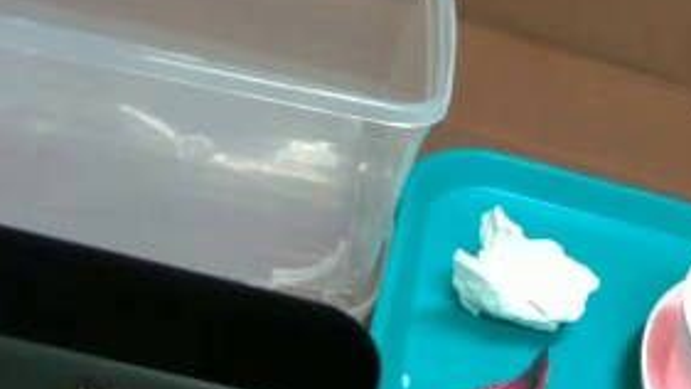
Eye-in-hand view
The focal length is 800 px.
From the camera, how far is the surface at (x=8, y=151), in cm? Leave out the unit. 28.8
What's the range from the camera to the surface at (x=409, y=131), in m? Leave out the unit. 0.269
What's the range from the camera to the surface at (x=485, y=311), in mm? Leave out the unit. 342
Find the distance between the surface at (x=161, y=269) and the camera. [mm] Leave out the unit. 274
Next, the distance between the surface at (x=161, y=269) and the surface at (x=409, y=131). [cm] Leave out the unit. 9.0
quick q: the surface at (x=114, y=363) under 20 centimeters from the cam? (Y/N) N
